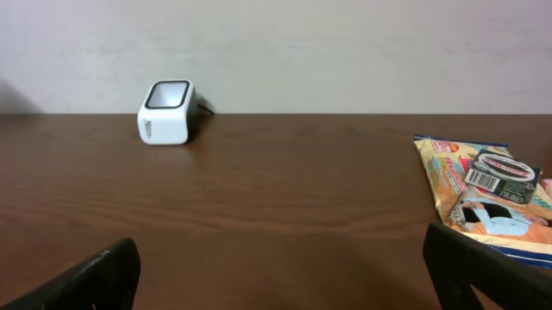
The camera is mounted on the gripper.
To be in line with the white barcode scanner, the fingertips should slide 18.6cm left.
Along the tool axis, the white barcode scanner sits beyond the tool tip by 39.6cm.
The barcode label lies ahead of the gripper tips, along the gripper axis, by 21.1cm.
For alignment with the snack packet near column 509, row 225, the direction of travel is right.
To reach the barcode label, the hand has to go right.
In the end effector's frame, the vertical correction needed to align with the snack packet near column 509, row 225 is 11.0cm down.
